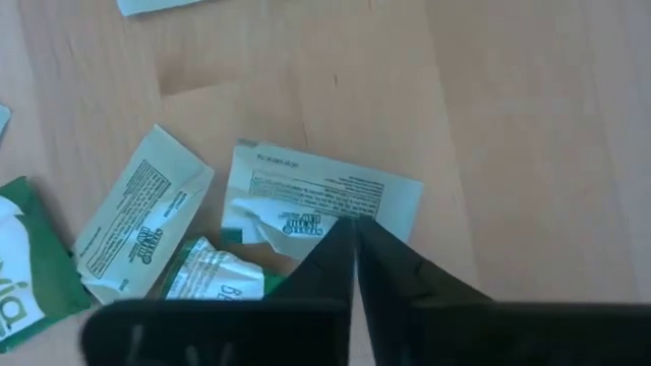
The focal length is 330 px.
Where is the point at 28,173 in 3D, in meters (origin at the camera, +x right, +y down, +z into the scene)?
(-0.098, -0.003, 0.108)

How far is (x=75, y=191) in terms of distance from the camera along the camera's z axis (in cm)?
10.7

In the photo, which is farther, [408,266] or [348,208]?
[348,208]

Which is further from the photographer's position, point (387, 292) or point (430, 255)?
point (430, 255)

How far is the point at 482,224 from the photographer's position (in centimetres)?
9.8

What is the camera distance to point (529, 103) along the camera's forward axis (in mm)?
96

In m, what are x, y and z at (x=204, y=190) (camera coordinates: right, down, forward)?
(-0.038, 0.003, 0.104)

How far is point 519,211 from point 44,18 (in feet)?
0.526

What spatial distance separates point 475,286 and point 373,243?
39 mm

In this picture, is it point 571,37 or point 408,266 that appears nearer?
point 408,266

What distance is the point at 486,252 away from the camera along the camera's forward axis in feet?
0.324

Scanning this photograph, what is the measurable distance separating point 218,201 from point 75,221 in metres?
0.049

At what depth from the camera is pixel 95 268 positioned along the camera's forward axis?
0.107 metres

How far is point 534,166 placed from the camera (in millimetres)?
97

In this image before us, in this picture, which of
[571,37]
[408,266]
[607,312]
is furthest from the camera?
[571,37]

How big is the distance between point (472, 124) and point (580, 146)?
32 mm

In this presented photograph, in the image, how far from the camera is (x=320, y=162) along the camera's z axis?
10.1 cm

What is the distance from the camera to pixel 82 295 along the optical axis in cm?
10.7

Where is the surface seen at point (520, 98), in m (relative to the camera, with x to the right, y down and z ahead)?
(0.057, -0.025, 0.096)

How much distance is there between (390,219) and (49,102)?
11.6cm

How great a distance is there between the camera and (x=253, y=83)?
0.102 m

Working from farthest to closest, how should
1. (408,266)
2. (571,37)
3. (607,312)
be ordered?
(571,37), (408,266), (607,312)

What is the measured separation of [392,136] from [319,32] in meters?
0.038
